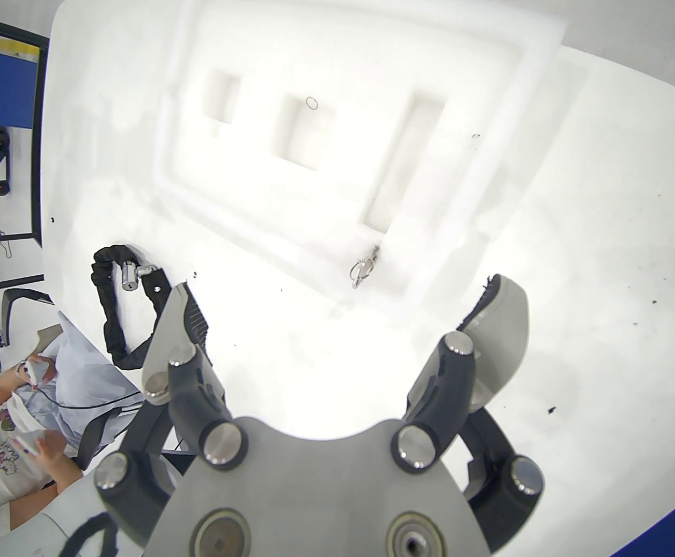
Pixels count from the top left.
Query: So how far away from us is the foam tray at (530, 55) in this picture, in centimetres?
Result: 13.2
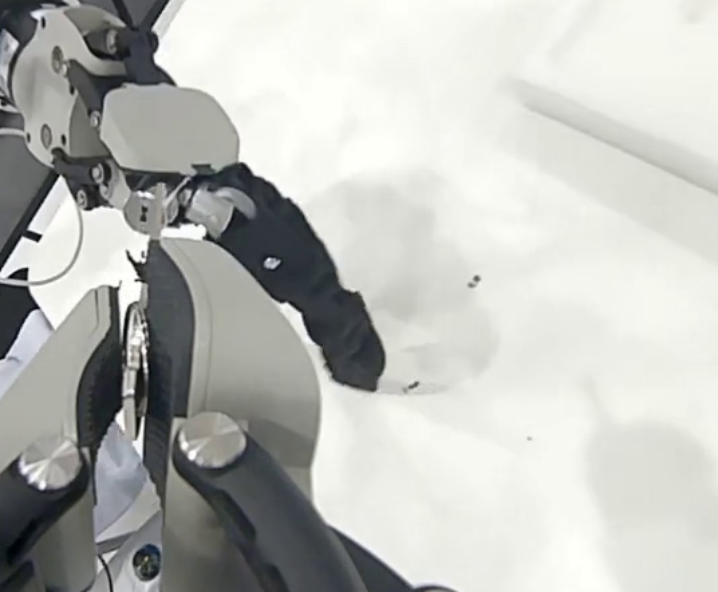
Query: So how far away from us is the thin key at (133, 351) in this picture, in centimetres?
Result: 10.9
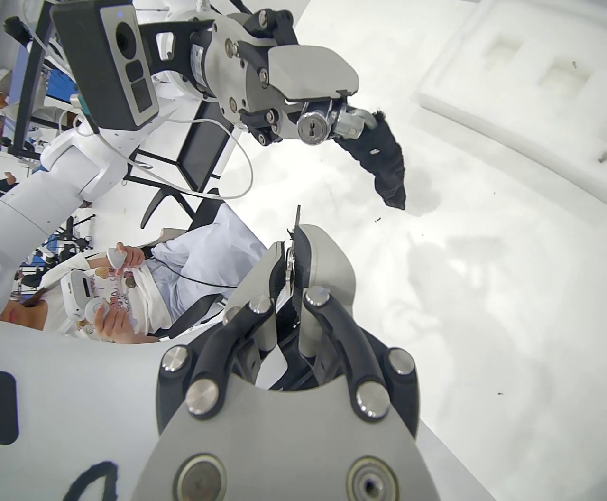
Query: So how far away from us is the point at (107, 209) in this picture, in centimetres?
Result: 346.7
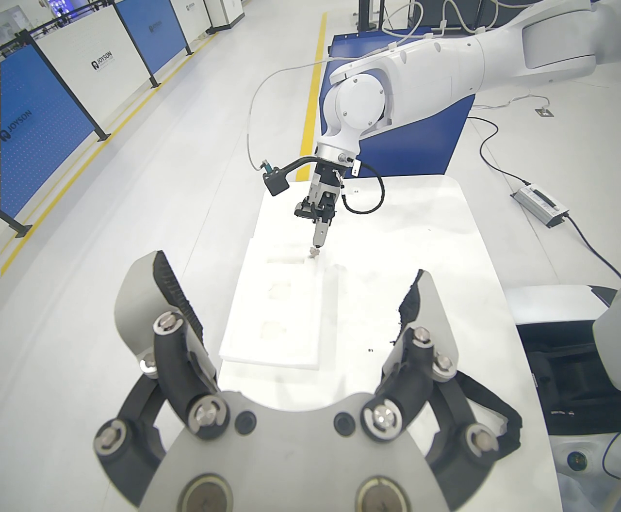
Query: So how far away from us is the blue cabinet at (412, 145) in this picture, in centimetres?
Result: 69.8
